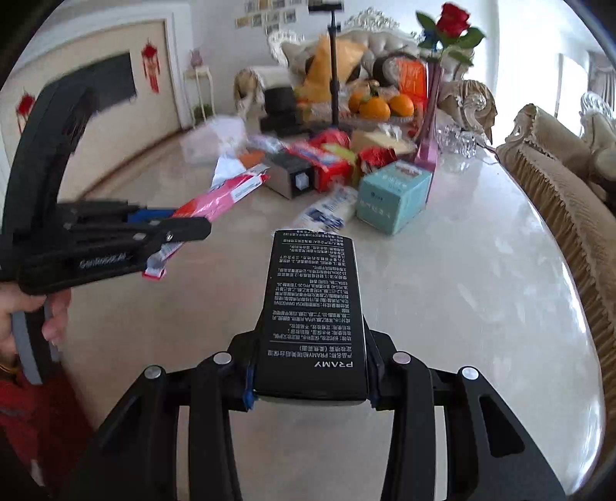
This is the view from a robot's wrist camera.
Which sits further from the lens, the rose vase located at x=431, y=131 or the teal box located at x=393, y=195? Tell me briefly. Looks like the rose vase.
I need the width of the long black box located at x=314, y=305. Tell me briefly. Close to 4.0 centimeters.
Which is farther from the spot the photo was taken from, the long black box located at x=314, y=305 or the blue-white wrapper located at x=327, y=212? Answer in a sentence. I think the blue-white wrapper.
